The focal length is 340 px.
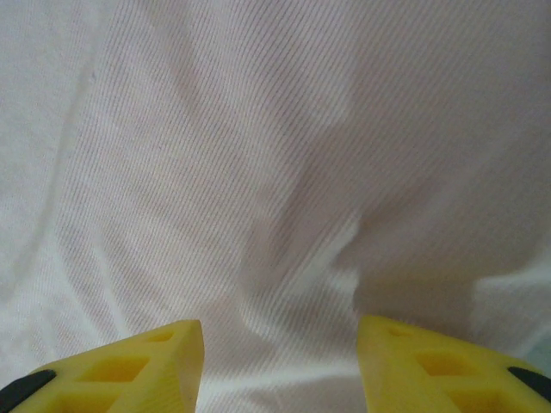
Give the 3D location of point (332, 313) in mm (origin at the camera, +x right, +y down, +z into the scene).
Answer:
(17, 33, 103)

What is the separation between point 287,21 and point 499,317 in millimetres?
97

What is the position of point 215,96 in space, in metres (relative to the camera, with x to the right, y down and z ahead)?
(-0.020, -0.036, 0.110)

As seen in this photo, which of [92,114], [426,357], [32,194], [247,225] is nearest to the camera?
[426,357]

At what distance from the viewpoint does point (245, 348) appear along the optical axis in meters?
0.120

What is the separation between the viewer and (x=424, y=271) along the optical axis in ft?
0.293

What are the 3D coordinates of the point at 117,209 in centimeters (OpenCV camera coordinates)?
(-6.5, 0.1, 13.7)

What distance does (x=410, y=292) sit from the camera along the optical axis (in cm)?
9.2

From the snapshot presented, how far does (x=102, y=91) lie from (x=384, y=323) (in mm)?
129

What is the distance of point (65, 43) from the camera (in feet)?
0.445

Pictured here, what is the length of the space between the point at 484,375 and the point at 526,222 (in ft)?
0.126

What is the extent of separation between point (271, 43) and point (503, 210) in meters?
0.076

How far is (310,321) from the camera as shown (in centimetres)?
10.7

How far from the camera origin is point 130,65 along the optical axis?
123mm

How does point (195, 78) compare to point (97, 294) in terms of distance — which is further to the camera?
point (97, 294)

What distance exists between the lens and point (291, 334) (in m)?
0.111

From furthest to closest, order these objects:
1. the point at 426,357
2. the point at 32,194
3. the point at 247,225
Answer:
the point at 32,194, the point at 247,225, the point at 426,357

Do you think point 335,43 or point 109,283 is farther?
point 109,283

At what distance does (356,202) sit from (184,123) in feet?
0.212

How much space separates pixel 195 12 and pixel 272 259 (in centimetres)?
8.4

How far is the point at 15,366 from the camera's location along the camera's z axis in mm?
194

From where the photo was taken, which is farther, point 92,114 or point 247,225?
point 92,114

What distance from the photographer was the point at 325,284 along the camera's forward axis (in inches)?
4.03
